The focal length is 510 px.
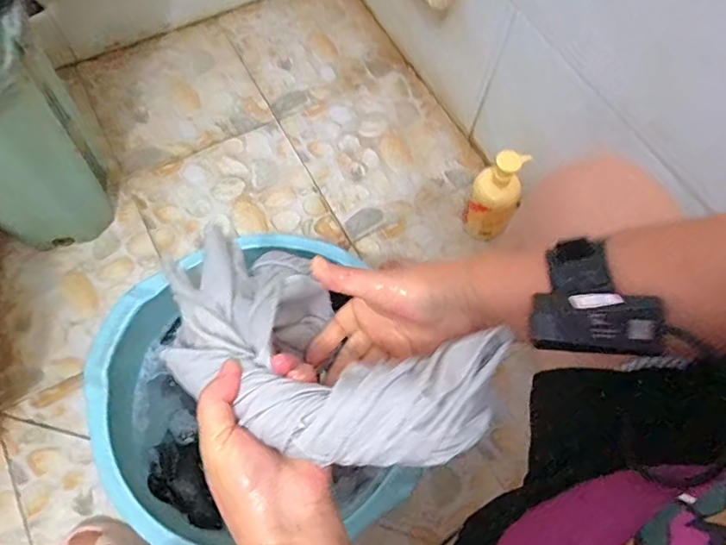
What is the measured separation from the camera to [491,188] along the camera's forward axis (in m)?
0.800

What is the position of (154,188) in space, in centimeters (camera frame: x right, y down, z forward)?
(-37.9, -15.3, 92.9)

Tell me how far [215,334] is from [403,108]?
0.802 metres

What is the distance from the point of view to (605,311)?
0.282 metres

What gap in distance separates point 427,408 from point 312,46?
0.994 m

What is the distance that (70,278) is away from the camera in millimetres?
846

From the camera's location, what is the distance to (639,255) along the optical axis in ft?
1.030

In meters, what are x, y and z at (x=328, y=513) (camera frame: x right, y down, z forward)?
(-0.020, 0.136, 0.288)

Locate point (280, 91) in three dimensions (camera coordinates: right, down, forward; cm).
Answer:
(-16.8, -36.8, 104.0)

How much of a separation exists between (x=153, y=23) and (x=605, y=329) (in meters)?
1.093

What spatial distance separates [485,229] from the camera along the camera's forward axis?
880mm

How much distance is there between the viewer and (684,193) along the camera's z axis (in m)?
0.627

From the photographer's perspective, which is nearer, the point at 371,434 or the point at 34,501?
the point at 371,434

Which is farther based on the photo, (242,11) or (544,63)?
(242,11)

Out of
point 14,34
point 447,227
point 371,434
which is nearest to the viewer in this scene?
point 371,434

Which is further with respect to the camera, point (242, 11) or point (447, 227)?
point (242, 11)

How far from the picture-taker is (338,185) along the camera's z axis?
0.946 m

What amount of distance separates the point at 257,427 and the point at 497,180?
1.997 ft

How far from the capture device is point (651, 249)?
1.034ft

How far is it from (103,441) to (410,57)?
89.5 centimetres

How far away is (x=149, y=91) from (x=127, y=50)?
15.6 centimetres

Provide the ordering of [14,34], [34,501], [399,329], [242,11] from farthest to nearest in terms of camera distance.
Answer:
[242,11] → [34,501] → [14,34] → [399,329]

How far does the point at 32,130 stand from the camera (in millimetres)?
645
